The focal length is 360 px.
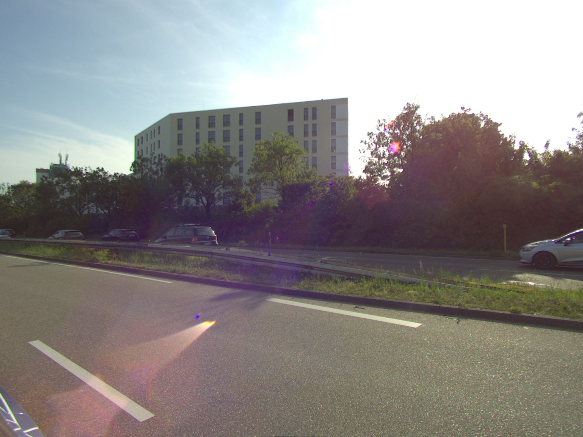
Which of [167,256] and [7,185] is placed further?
[7,185]

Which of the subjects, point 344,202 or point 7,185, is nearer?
point 344,202

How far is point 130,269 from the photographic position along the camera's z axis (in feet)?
39.2

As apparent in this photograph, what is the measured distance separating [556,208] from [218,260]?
54.9 ft

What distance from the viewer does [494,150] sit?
2494 centimetres

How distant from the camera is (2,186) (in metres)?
73.0

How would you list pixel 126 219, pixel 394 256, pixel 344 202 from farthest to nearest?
pixel 126 219
pixel 344 202
pixel 394 256

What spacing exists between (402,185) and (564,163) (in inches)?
362

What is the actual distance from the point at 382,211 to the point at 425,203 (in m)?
4.18

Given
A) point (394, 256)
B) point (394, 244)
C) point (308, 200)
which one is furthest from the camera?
point (308, 200)

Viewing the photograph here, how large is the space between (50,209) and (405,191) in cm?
5610

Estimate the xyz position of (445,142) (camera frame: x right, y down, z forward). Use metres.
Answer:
(9.49, -4.52, 22.44)

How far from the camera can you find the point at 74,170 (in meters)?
53.0

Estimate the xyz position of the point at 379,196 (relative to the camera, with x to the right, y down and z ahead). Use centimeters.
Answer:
(584, -143, 2408)

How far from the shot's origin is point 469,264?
1477 centimetres

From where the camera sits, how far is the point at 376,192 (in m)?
26.0

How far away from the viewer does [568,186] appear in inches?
720

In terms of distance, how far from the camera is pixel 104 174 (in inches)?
1951

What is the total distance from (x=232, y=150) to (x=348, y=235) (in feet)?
154

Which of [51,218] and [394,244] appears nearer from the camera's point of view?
[394,244]

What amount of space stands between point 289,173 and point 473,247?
15.1m

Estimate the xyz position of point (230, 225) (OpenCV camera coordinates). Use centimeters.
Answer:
(-567, 60, 3412)

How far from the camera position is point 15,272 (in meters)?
12.8
